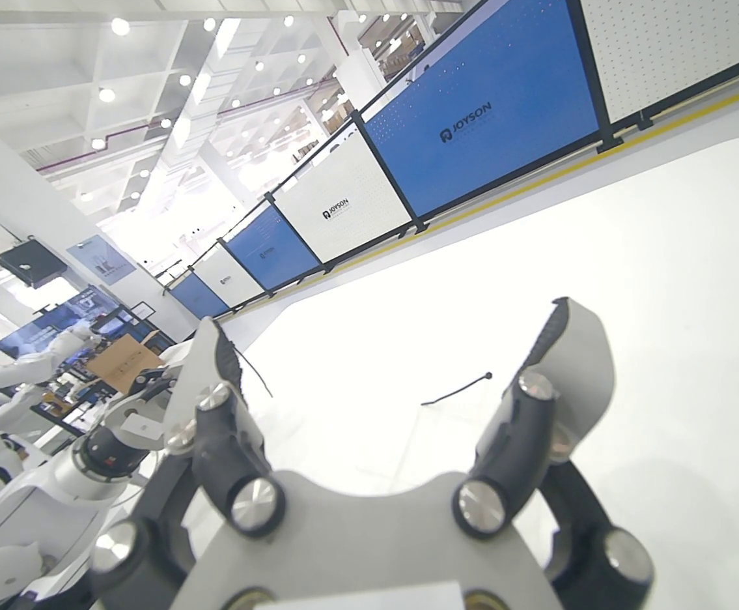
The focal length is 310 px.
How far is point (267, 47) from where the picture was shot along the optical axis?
4.789 metres

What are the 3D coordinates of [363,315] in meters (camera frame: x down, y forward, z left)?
(0.019, 0.554, 0.004)

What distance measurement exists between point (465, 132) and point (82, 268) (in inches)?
202.05

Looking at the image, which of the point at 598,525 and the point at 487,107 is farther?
the point at 487,107

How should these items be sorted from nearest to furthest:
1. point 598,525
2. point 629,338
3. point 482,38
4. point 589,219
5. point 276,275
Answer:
point 598,525, point 629,338, point 589,219, point 482,38, point 276,275

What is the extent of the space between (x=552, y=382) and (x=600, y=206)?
0.398 meters

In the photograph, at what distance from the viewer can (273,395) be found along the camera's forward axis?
522 millimetres

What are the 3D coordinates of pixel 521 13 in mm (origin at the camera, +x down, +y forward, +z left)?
(-1622, 1588, -856)

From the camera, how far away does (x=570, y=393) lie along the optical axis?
0.260 ft

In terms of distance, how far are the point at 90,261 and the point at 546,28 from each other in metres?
5.611

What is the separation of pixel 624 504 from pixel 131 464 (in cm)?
45.5

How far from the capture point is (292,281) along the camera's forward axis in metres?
3.876

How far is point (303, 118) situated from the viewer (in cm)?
559.5

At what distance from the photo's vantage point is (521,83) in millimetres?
1777

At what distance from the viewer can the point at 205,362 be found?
0.313 ft

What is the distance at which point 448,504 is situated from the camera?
5.6 centimetres

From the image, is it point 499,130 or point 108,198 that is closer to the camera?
point 499,130

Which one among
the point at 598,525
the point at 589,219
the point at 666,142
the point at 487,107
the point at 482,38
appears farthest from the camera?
the point at 487,107

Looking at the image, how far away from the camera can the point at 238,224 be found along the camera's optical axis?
3.745 m

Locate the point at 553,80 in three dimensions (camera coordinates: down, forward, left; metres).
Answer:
(-1.345, 1.708, -1.111)

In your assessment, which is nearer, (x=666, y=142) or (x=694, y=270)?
(x=694, y=270)

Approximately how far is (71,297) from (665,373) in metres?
5.771

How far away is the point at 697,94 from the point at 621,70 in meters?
0.408
